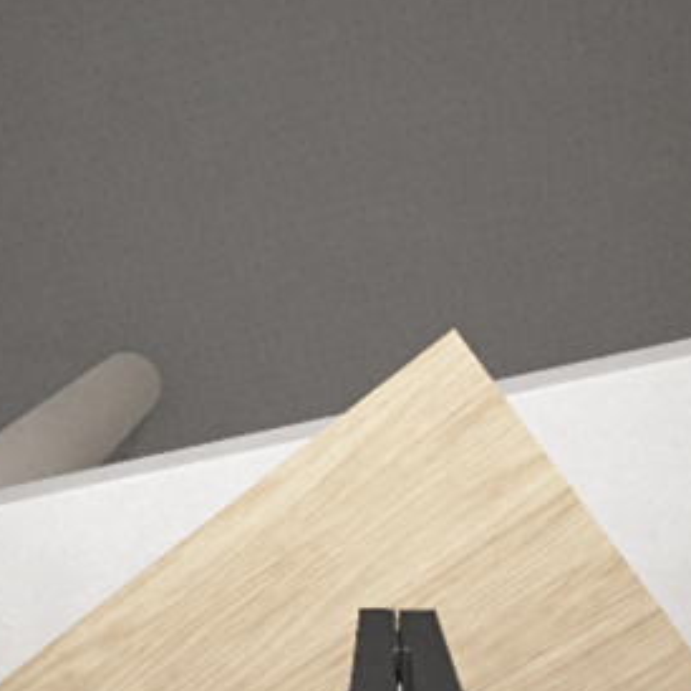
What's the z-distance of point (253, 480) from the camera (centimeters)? 30.4 centimetres
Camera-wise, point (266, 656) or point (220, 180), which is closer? point (266, 656)
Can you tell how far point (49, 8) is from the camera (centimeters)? 99.0 centimetres
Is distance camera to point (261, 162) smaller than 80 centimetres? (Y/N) N
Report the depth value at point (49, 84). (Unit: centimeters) 100.4 centimetres
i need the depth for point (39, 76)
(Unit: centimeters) 100.3 centimetres
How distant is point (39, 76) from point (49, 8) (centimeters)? 7.7 centimetres
